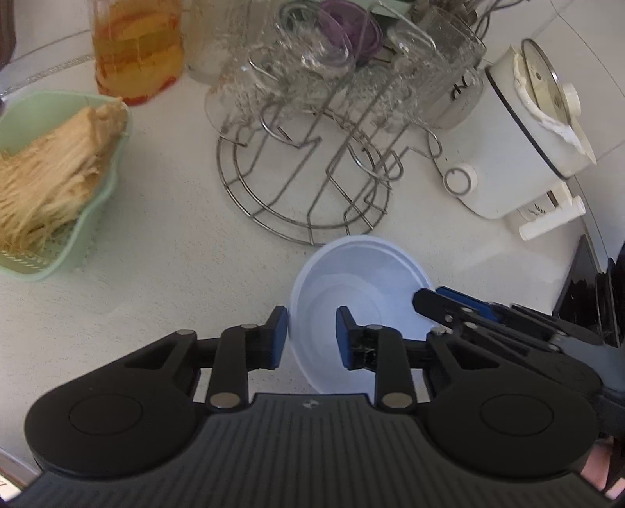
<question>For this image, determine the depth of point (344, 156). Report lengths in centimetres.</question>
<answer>Somewhere near 28.4 cm.</answer>
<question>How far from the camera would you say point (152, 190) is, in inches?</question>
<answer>That's 8.1 in.</answer>
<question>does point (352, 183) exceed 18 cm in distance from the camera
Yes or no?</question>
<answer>yes</answer>
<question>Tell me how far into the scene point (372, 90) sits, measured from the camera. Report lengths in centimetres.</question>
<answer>22.3 cm, roughly.</answer>
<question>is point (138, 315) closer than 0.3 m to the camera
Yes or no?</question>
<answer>yes</answer>
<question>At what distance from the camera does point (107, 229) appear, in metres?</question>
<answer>It's 0.182 m away.</answer>
